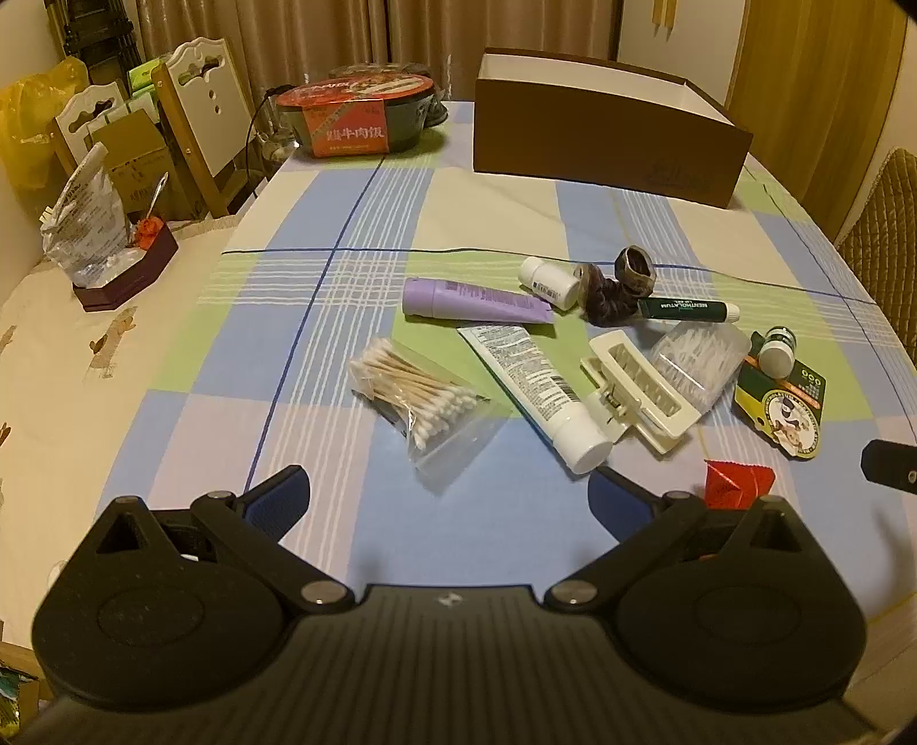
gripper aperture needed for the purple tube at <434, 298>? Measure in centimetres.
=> I'd put it at 2.5 centimeters.
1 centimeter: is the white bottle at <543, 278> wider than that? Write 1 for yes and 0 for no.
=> 1
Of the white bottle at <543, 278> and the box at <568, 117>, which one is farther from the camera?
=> The box lies farther out.
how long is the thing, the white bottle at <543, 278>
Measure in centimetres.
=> Approximately 5.2 centimeters.
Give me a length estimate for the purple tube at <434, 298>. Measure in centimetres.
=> Roughly 11.3 centimeters.
